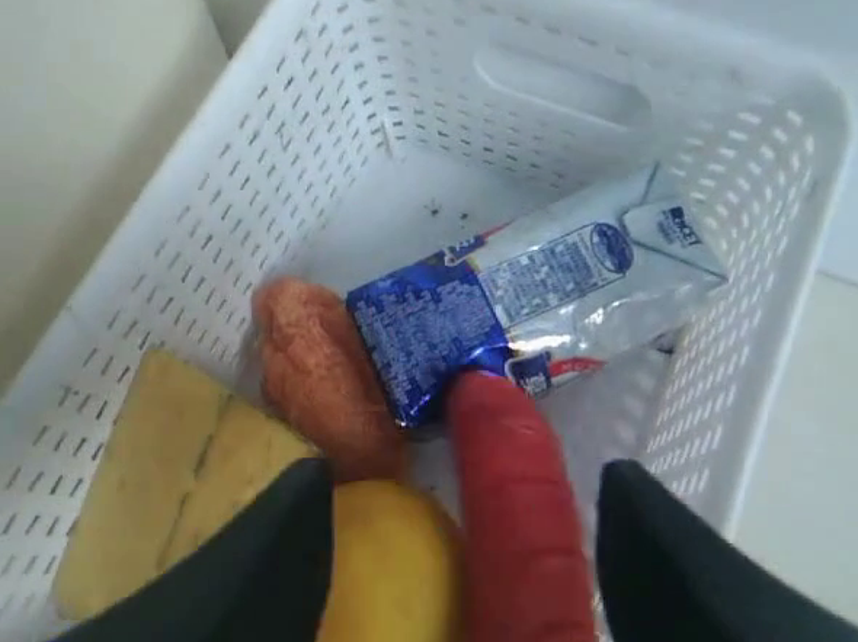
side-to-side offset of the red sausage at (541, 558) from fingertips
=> 1.5 centimeters right.
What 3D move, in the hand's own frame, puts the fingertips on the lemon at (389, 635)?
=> 1.8 centimeters left; 5.2 centimeters down; 2.7 centimeters forward.
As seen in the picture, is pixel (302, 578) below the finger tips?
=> Yes.
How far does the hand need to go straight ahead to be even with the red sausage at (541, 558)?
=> Roughly 1.7 centimeters.
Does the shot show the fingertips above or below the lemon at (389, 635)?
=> Above.
